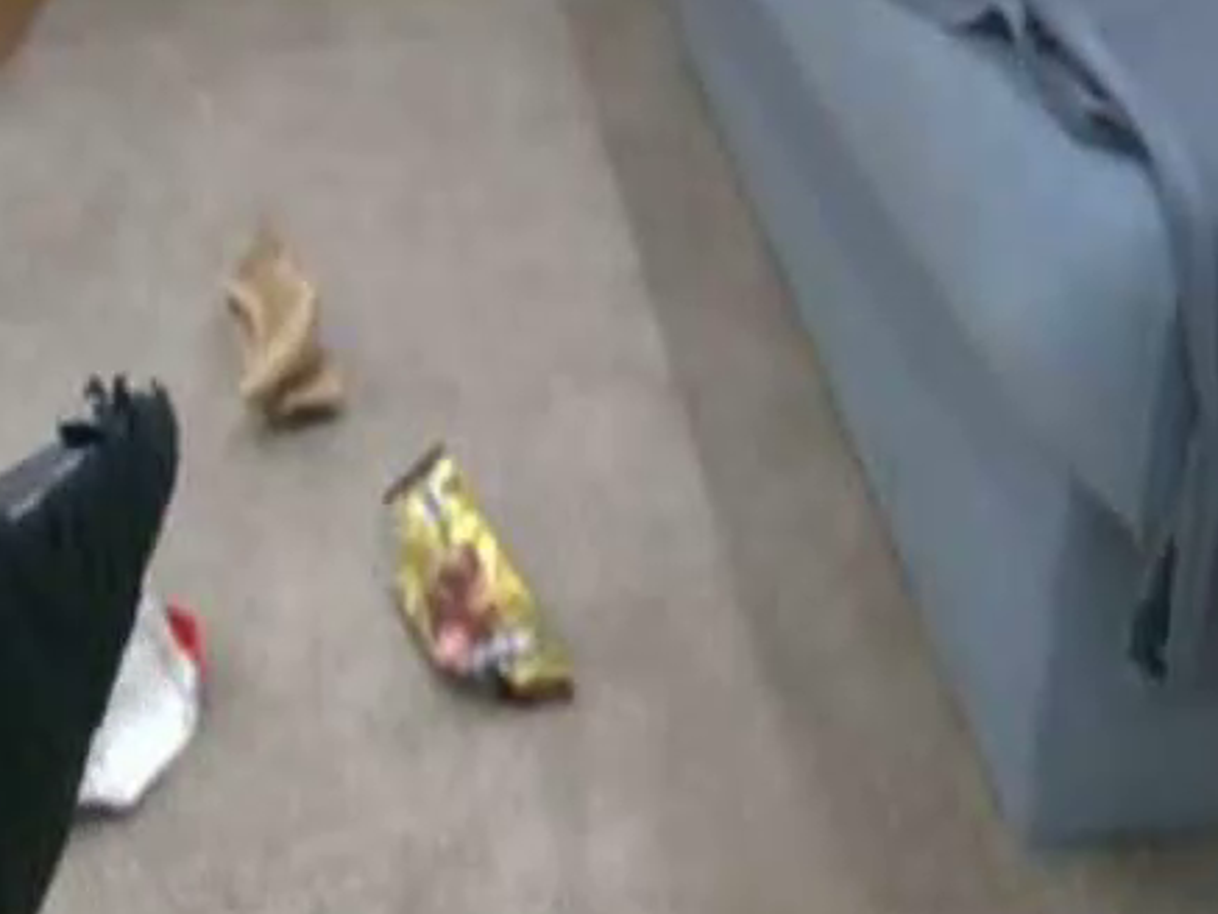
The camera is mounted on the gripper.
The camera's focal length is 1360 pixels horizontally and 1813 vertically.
[request] Measure the width of the yellow-red snack wrapper located at column 461, row 594 from the image.
[reply] 7.2 centimeters
